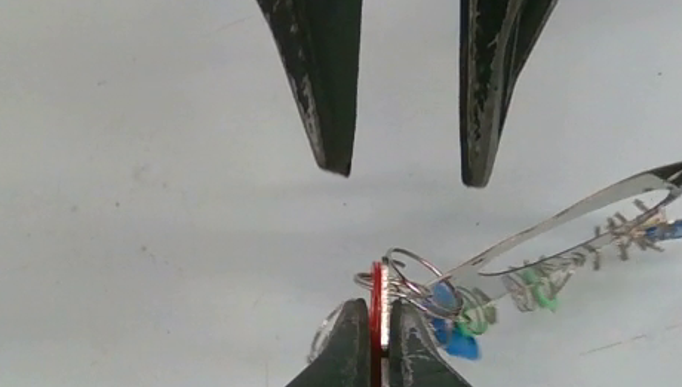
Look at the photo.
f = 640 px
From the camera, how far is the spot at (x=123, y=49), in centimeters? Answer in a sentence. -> The camera is separated from the spot at (x=123, y=49) by 56.1 cm.
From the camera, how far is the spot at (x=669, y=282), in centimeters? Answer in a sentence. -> The camera is separated from the spot at (x=669, y=282) by 36.5 cm.
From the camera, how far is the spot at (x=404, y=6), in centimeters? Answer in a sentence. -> The camera is separated from the spot at (x=404, y=6) by 44.5 cm.
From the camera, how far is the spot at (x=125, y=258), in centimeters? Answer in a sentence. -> The camera is separated from the spot at (x=125, y=258) by 56.2 cm.
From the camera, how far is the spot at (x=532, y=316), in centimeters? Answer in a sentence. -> The camera is separated from the spot at (x=532, y=316) by 40.2 cm.
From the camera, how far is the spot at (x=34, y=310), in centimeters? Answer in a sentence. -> The camera is separated from the spot at (x=34, y=310) by 61.4 cm.
